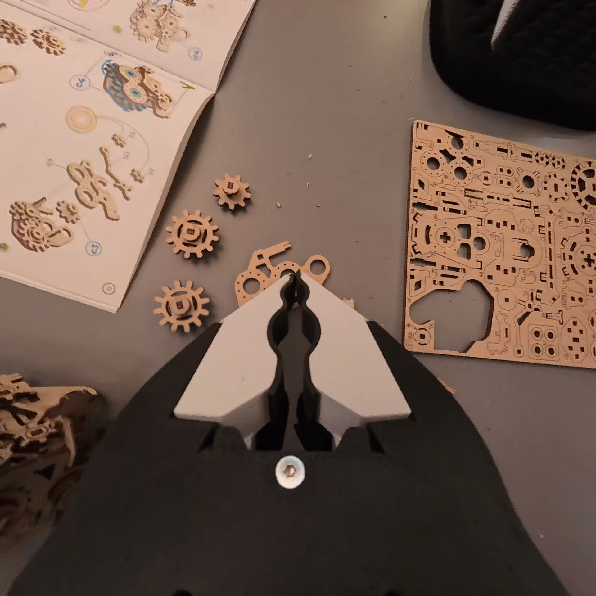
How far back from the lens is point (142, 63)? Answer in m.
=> I'd say 0.156 m.
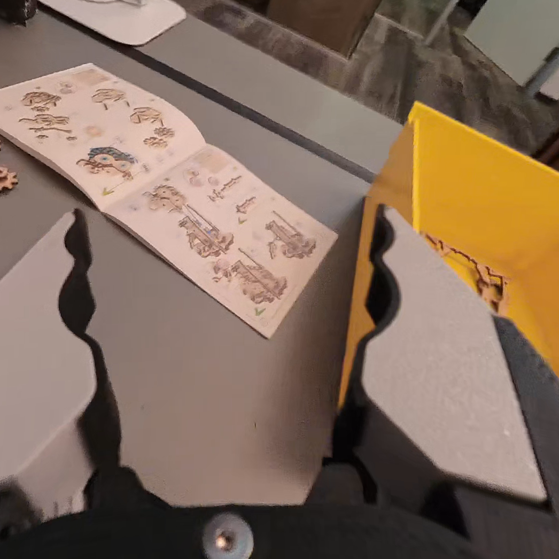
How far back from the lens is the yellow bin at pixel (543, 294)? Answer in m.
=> I'd say 0.448 m.
